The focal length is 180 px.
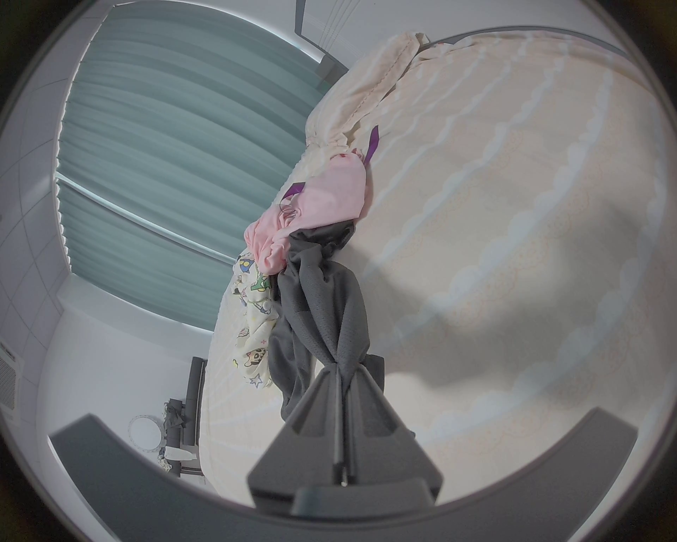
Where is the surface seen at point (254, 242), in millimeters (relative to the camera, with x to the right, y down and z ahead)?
(-156, -54, 321)

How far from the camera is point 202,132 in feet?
2.98

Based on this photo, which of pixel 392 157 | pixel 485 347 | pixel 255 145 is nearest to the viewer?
pixel 485 347

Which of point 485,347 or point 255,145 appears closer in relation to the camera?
point 485,347

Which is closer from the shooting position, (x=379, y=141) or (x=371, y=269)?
(x=371, y=269)

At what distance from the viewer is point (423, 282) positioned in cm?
14.1

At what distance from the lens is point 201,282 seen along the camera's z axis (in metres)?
1.81

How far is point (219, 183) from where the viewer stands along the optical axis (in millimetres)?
1202

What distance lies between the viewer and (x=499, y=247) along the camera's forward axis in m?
0.10

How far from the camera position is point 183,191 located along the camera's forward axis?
3.741 ft

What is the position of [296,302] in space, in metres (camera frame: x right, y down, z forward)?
(-0.037, 0.028, 0.157)

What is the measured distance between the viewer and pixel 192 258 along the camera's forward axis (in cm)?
157.1

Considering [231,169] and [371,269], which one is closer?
[371,269]

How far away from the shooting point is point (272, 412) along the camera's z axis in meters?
0.24

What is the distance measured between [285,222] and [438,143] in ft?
0.87

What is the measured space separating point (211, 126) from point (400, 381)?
164.4cm

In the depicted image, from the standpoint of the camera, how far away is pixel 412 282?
0.491 feet

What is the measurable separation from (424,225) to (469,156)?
3.47 inches

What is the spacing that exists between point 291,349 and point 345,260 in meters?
0.14

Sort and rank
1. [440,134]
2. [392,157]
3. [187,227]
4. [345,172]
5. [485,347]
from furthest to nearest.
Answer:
[187,227], [345,172], [392,157], [440,134], [485,347]

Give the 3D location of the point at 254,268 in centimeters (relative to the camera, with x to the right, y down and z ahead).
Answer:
(-15.7, -0.6, 32.4)

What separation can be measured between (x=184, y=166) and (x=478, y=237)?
5.744ft

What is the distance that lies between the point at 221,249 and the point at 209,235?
18.3cm
